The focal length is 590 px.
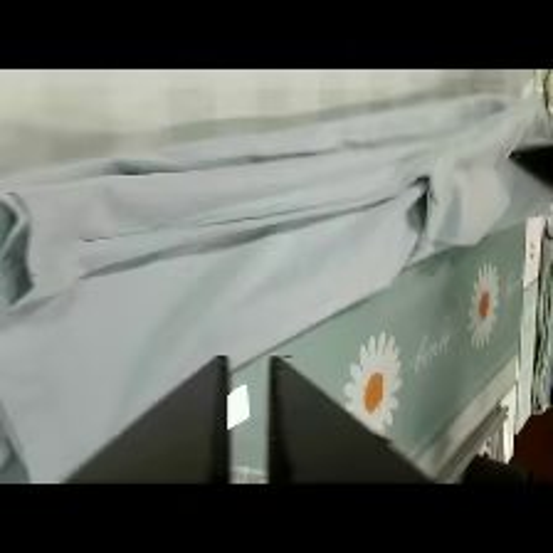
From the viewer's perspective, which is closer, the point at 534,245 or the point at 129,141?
the point at 129,141

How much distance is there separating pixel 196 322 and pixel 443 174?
374 millimetres

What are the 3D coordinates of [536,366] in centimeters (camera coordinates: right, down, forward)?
(51.2, 14.8, 108.5)

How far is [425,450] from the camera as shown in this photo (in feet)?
2.307

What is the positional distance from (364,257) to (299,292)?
0.330 feet

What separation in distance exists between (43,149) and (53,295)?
70 millimetres

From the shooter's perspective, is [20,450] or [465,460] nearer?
[20,450]

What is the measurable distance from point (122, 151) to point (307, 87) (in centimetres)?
18.0

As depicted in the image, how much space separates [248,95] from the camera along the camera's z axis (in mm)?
389

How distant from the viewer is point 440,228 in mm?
653

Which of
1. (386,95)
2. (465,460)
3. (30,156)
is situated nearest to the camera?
(30,156)

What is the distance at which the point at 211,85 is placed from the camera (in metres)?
0.362

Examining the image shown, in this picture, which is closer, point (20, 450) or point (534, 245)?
point (20, 450)

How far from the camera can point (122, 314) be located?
328mm

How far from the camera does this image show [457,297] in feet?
2.395

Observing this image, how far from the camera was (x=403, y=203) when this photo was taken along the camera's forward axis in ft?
1.909

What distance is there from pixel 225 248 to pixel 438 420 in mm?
456

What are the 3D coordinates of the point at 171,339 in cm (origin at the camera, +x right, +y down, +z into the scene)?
(-5.2, 3.2, 35.9)

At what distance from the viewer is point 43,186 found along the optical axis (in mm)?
281

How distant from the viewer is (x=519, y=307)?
0.952m

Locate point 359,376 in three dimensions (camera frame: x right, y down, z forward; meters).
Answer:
(0.095, 0.084, 0.551)

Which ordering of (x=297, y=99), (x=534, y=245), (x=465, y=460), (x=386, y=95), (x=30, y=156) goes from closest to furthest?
(x=30, y=156) < (x=297, y=99) < (x=386, y=95) < (x=465, y=460) < (x=534, y=245)

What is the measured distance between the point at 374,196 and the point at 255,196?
0.550ft
